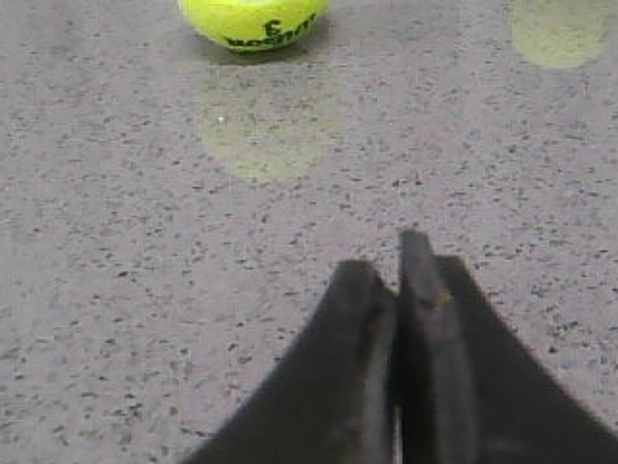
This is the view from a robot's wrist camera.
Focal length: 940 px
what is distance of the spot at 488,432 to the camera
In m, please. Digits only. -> 0.076
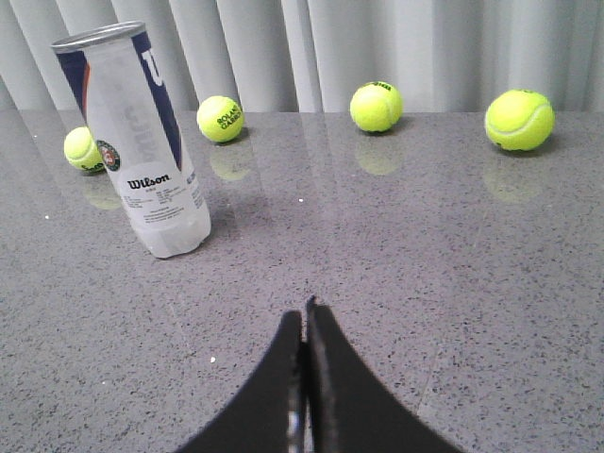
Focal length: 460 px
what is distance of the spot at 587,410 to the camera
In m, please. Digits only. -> 0.258
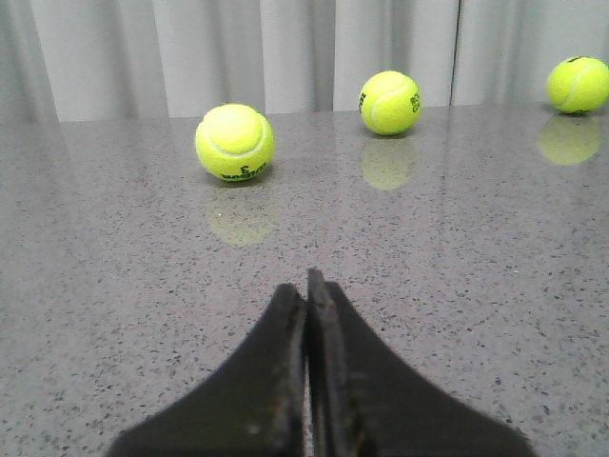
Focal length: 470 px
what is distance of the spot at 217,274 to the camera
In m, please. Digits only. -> 0.293
